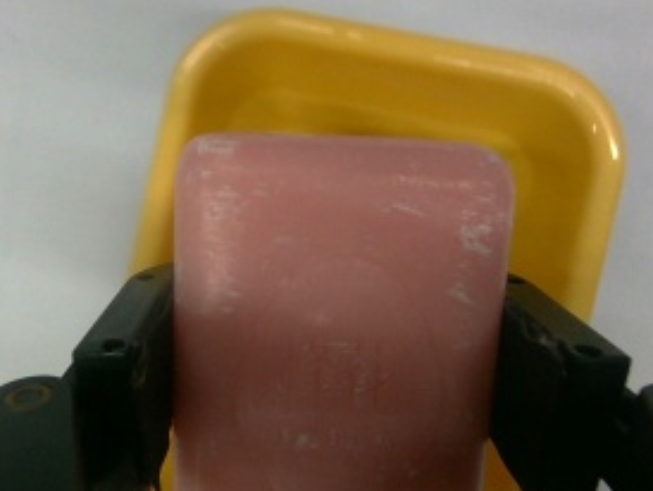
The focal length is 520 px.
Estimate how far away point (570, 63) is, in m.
0.13
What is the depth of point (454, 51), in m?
0.10
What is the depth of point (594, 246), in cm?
10.0
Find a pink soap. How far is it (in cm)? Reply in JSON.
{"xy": [344, 232], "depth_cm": 6.5}
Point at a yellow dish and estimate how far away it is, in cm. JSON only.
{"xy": [287, 70], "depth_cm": 11.2}
